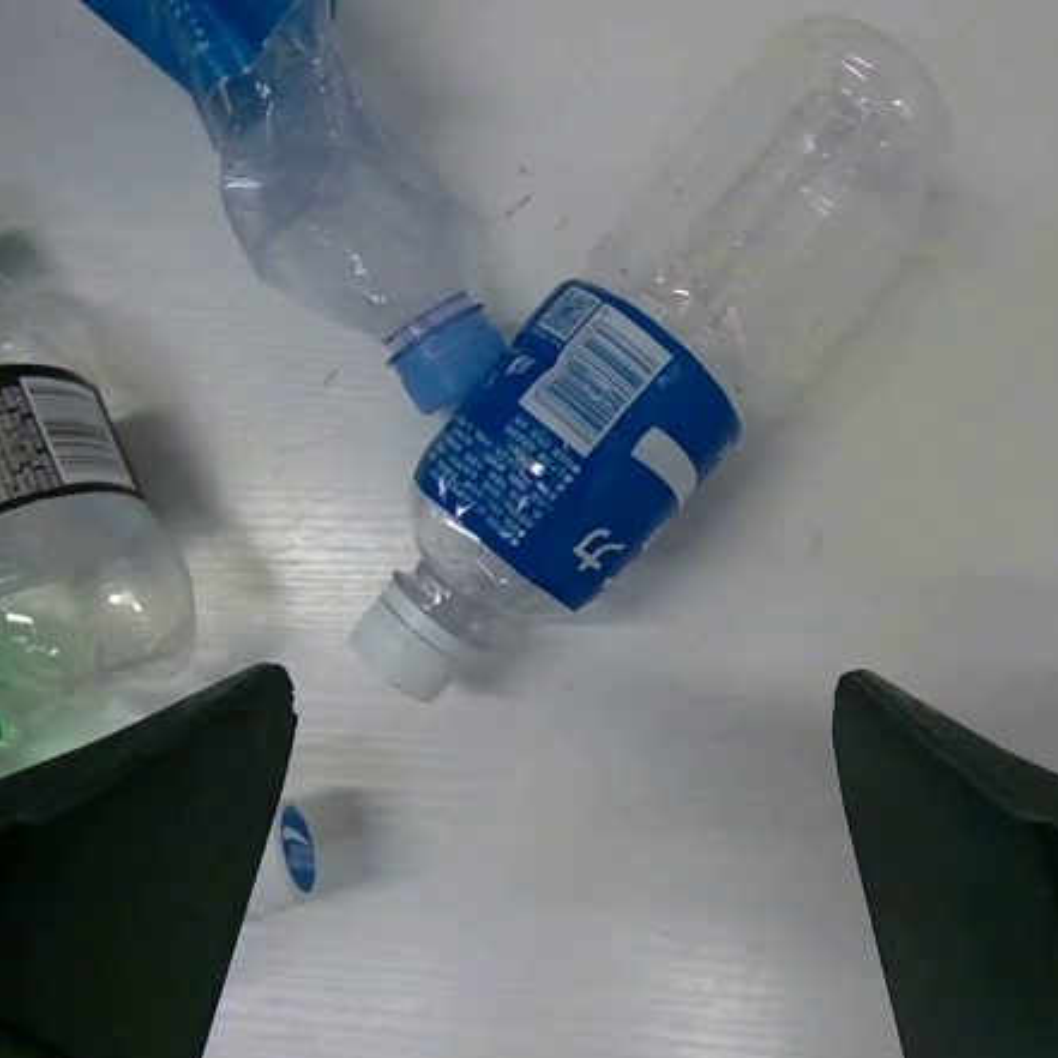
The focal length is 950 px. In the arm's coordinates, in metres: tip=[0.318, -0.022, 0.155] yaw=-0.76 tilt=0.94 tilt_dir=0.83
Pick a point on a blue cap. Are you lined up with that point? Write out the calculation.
Blue cap: at (442, 365)
Going straight down, the gripper lands at: (591, 665)
Error right in the image ≈ -0.041 m
Error up in the image ≈ 0.085 m
Image right, in the arm's axes = (cos(yaw), sin(yaw)) = (cos(-0.76), sin(-0.76)) = (0.725, -0.689)
Image up, in the arm's axes = (-sin(yaw), cos(yaw)) = (0.689, 0.725)
Move = error right * image right + error up * image up = -0.041 * (0.725, -0.689) + 0.085 * (0.689, 0.725) = (0.029, 0.090) m
Goal = tip + move = (0.318, -0.022) + (0.029, 0.090) = (0.347, 0.068) m
Length of the move = sqrt(0.029^2 + 0.090^2) = 0.095 m
Lined up (within 0.02 m)? 0.095 >= 0.02, so no
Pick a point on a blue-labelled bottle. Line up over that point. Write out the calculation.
Blue-labelled bottle: at (756, 250)
Going straight down, the gripper lands at: (591, 665)
Error right in the image ≈ 0.051 m
Error up in the image ≈ 0.129 m
Image right, in the arm's axes = (cos(yaw), sin(yaw)) = (cos(-0.76), sin(-0.76)) = (0.725, -0.689)
Image up, in the arm's axes = (-sin(yaw), cos(yaw)) = (0.689, 0.725)
Move = error right * image right + error up * image up = 0.051 * (0.725, -0.689) + 0.129 * (0.689, 0.725) = (0.126, 0.058) m
Goal = tip + move = (0.318, -0.022) + (0.126, 0.058) = (0.444, 0.036) m
Length of the move = sqrt(0.126^2 + 0.058^2) = 0.139 m
Lined up to begin with (within 0.02 m)? 0.139 >= 0.02, so no
